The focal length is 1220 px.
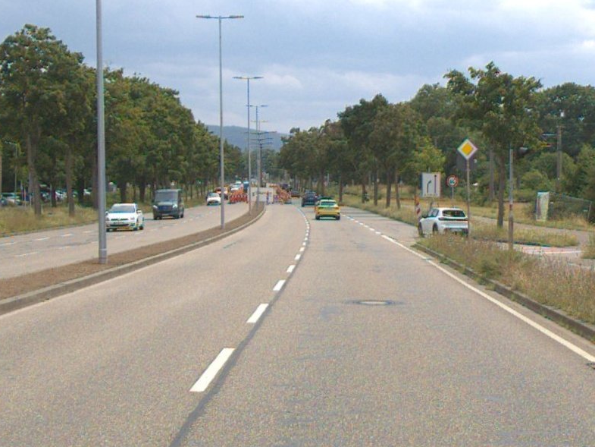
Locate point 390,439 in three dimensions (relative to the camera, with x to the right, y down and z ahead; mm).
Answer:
(610, 1345, 8024)

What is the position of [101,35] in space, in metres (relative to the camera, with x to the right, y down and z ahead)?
(-4.46, -4.09, 28.21)

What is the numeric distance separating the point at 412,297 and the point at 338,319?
3.95 m

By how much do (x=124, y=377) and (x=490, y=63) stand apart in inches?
1995

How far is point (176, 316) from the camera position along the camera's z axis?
16849mm

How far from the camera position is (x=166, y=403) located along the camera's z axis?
9.57 meters

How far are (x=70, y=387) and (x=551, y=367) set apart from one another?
4512mm

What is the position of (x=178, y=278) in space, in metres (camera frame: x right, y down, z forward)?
(-2.39, 1.06, 24.94)

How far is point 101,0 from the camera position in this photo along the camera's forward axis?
28.3 m

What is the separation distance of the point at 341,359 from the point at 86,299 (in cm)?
809

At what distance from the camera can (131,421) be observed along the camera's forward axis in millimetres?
8794

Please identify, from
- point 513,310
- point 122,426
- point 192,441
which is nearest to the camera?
point 192,441

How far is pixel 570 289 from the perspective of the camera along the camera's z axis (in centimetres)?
1701

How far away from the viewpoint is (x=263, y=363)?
11970mm

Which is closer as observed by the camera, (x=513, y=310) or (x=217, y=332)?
(x=217, y=332)

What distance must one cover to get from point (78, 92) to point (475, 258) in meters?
56.0

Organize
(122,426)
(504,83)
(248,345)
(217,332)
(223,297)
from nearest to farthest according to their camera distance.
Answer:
(122,426) → (248,345) → (217,332) → (223,297) → (504,83)

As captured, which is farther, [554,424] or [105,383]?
[105,383]

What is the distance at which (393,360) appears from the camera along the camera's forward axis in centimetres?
1219

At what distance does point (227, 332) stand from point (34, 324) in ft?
8.49

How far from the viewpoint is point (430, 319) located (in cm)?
1670

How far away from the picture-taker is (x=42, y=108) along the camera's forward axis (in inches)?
3121

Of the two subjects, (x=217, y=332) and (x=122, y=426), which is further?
(x=217, y=332)
